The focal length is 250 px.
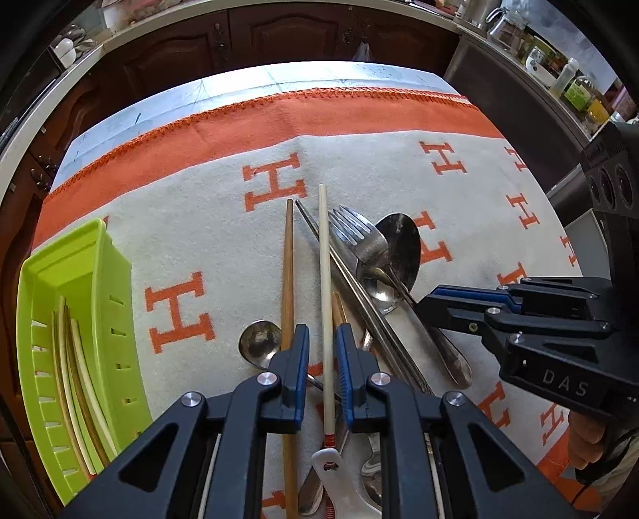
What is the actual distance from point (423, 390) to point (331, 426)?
6.0 cm

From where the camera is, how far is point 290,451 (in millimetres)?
112

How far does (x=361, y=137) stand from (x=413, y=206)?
8.3 centimetres

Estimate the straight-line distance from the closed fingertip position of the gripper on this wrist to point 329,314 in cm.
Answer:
1.4

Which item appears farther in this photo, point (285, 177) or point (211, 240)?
point (285, 177)

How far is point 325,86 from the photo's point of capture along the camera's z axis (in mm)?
240

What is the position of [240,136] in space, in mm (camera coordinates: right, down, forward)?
(-70, -121, 190)

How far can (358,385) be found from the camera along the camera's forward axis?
0.253 ft

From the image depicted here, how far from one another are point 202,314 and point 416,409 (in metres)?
0.13

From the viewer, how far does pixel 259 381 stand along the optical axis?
7.7 centimetres

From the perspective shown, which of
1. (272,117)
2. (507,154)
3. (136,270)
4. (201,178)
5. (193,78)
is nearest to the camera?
(136,270)

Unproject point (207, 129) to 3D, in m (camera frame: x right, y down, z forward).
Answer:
(-0.107, -0.136, 0.191)

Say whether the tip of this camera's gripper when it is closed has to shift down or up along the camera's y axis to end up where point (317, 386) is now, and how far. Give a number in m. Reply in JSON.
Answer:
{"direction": "down", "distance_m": 0.031}

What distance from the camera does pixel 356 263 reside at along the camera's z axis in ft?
0.49

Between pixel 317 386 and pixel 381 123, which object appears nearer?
pixel 317 386

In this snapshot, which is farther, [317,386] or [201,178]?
[201,178]

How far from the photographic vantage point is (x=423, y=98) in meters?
0.25

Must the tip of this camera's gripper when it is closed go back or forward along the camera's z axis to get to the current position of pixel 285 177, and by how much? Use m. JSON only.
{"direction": "forward", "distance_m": 0.046}

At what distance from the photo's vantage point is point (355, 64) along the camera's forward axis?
28.0cm

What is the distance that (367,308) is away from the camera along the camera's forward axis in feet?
0.46

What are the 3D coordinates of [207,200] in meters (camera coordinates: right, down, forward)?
(-0.082, -0.053, 0.164)

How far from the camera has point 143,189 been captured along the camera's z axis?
163mm

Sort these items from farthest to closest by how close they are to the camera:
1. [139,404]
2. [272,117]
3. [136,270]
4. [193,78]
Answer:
[193,78], [272,117], [136,270], [139,404]

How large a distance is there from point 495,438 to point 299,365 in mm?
75

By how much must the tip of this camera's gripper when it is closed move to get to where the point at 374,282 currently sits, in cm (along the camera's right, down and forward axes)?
(3.4, -2.8, 1.4)

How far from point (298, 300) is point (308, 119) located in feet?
0.56

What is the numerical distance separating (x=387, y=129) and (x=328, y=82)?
119 mm
